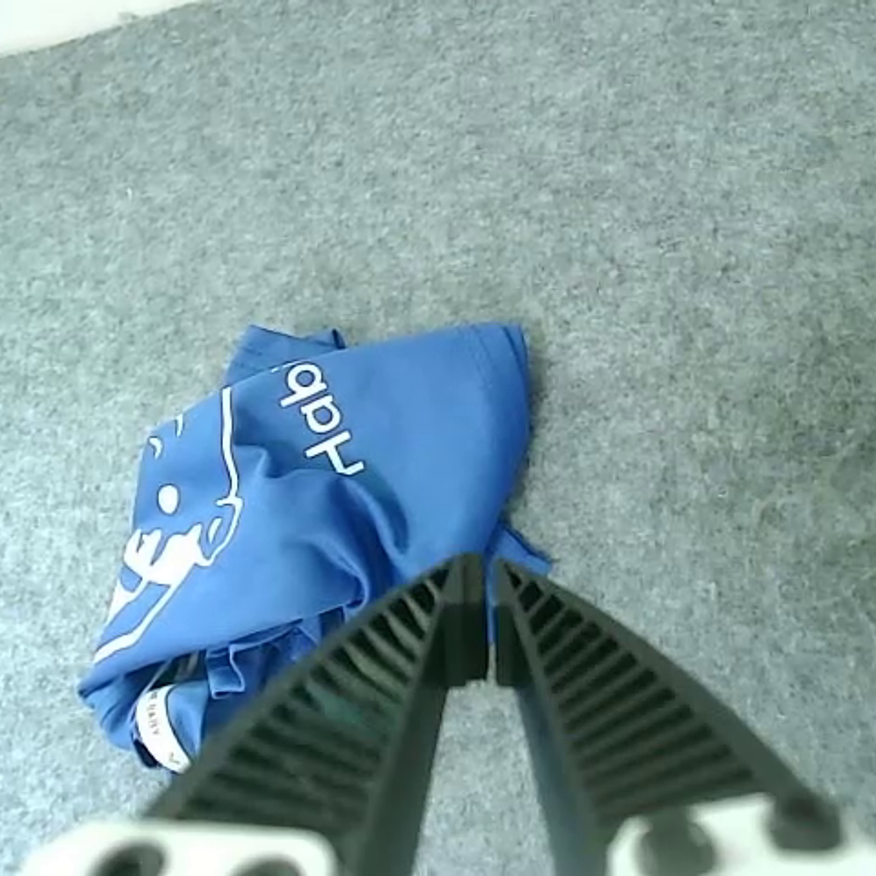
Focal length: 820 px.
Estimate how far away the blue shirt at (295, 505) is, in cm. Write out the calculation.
Real size ~ 19.7 cm
Endpoints: (110, 607), (528, 378)
Size in pixels = sqrt((528 - 110)**2 + (607 - 378)**2) = 477 px
Distance from the camera = focal length * real size / size in pixels = 820 * 19.7 / 477 = 33.9 cm
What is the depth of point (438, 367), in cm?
33.1
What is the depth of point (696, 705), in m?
0.096
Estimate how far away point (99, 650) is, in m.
0.322
